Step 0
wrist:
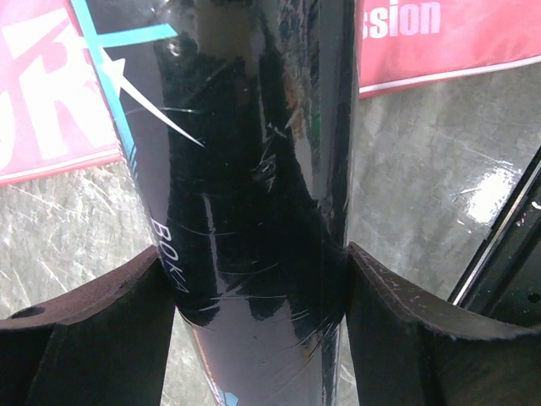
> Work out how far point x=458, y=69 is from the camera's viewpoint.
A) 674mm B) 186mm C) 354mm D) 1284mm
B) 186mm
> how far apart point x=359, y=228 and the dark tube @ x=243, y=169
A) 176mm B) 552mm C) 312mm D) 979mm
A) 176mm
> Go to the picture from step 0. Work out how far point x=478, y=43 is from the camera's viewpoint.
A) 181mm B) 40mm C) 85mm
A) 181mm
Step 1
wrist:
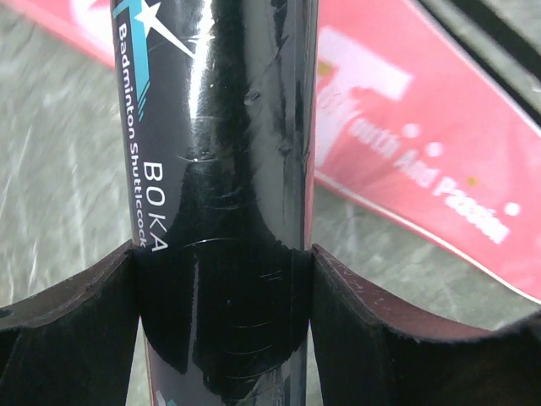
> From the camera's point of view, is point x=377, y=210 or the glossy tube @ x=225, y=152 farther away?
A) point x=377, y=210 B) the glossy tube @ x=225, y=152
A) point x=377, y=210
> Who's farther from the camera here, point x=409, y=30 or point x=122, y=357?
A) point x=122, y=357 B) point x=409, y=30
B) point x=409, y=30
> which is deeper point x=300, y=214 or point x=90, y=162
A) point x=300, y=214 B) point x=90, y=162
B) point x=90, y=162
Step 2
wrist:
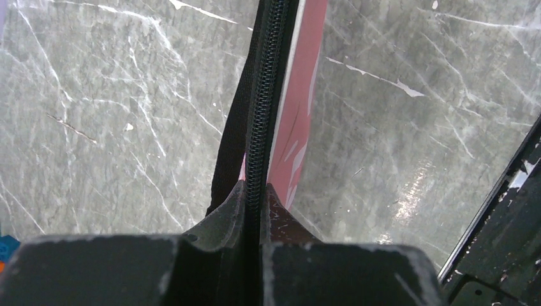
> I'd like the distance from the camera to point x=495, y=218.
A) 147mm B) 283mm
B) 283mm
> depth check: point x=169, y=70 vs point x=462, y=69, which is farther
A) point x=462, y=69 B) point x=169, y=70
B) point x=169, y=70
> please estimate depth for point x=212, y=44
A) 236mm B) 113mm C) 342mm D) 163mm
C) 342mm
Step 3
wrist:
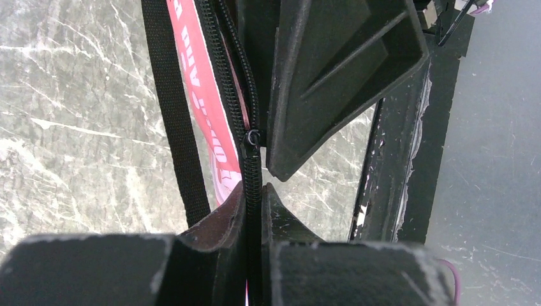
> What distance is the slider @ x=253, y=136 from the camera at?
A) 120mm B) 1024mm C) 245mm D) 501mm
A) 120mm
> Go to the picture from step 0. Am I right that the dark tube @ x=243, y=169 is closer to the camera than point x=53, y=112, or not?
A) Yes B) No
A) Yes
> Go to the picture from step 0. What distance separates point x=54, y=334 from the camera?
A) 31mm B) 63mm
B) 63mm
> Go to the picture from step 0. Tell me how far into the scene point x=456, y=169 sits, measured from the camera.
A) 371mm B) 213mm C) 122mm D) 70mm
B) 213mm
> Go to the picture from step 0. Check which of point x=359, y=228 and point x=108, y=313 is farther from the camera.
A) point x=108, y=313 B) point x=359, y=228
B) point x=359, y=228
